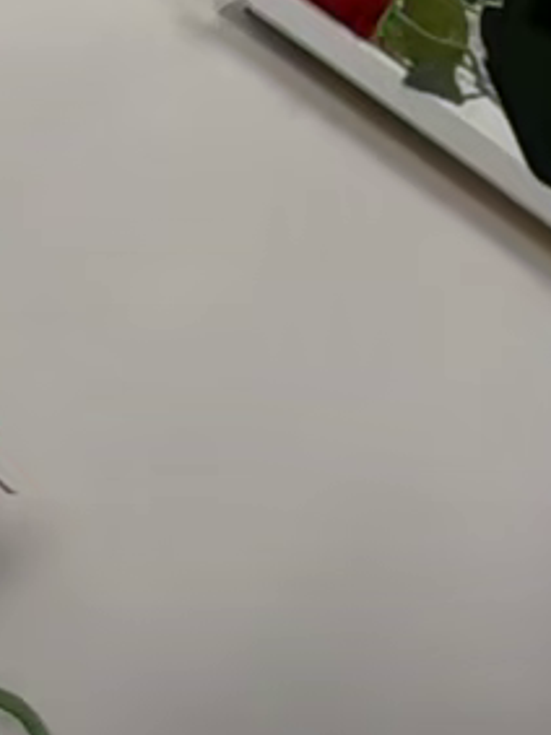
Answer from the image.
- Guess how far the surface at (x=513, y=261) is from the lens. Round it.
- About 24 inches.
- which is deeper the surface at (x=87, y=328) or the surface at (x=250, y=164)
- The surface at (x=250, y=164) is farther.
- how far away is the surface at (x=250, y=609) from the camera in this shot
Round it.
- Depth: 13 inches.
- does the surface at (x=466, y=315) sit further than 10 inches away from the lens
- Yes.
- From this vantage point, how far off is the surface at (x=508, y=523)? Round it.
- It's 17 inches away.
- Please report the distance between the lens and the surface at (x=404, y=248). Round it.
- The surface at (x=404, y=248) sits about 22 inches away.
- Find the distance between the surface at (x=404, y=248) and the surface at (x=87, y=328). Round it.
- Best guess: 9 inches.
